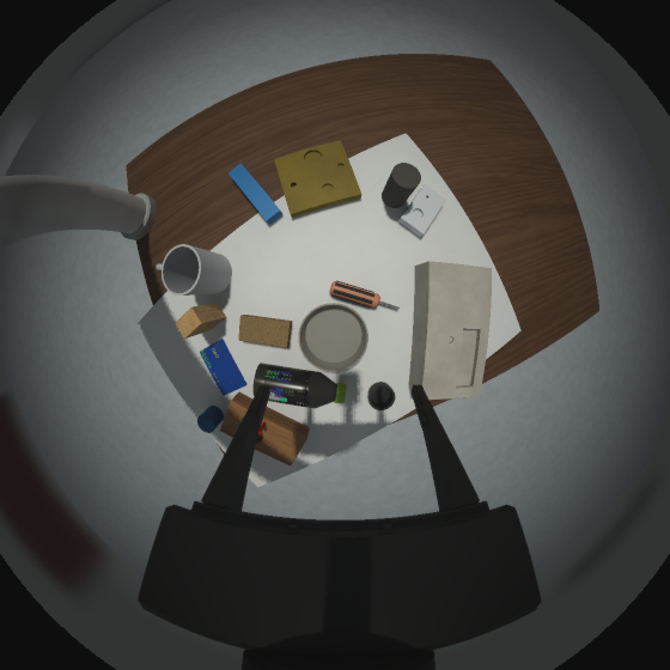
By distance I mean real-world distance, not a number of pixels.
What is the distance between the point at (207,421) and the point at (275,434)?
approximately 117 mm
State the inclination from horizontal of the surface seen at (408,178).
approximately 0 degrees
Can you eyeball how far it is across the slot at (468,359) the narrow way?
approximately 29 mm
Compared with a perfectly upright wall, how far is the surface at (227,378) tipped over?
approximately 90 degrees
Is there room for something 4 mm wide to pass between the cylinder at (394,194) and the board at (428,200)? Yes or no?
yes
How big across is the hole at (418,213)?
approximately 17 mm
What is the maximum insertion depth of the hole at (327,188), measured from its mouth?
approximately 4 mm
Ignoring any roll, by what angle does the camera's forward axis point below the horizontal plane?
approximately 80 degrees
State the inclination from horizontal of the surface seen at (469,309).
approximately 0 degrees
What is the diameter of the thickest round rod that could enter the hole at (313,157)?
approximately 28 mm
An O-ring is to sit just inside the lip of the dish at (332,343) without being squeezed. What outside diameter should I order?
approximately 92 mm
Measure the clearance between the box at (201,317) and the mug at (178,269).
approximately 16 mm
